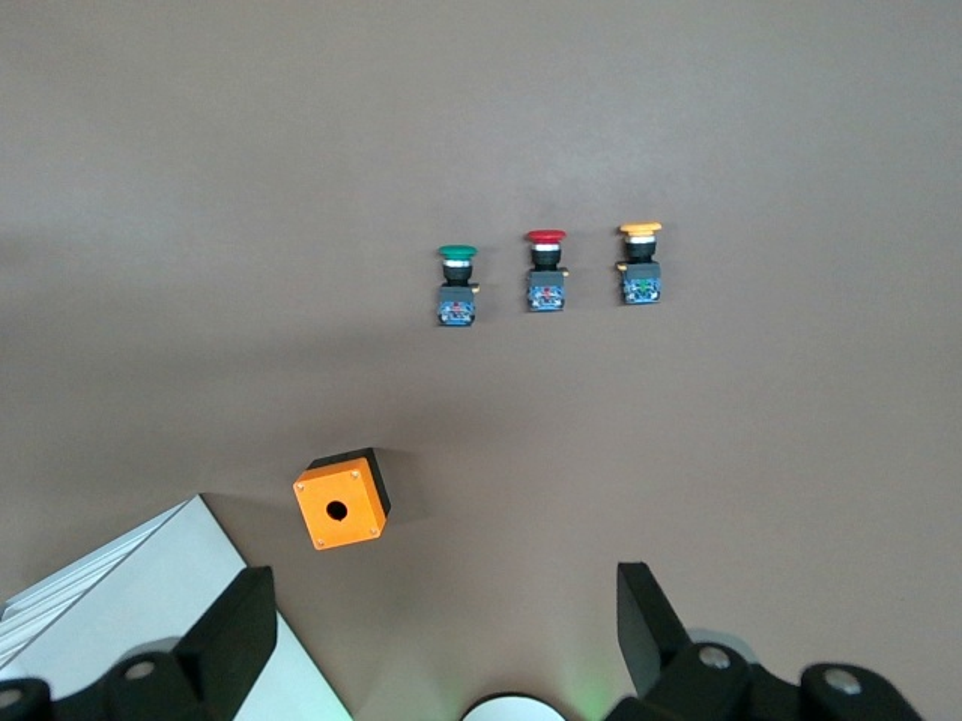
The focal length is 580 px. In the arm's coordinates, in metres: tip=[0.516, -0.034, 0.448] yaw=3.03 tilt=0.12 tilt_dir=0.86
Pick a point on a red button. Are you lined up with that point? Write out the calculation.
Red button: at (538, 236)
Spot straight below the gripper: (498, 328)
Gap right in the image ≈ 0.040 m
Gap up in the image ≈ 0.093 m
Image right, in the arm's axes = (cos(yaw), sin(yaw)) = (cos(3.03), sin(3.03)) = (-0.994, 0.111)
Image up, in the arm's axes = (-sin(yaw), cos(yaw)) = (-0.111, -0.994)
Move = gap right × image right + gap up × image up = 0.040 × (-0.994, 0.111) + 0.093 × (-0.111, -0.994) = (-0.050, -0.088) m
New position = tip + move = (0.516, -0.034) + (-0.050, -0.088) = (0.466, -0.122) m
Length of the move = √((-0.050)² + (-0.088)²) = 0.101 m
Lined up (within 0.02 m)? 0.101 ≥ 0.02, so no
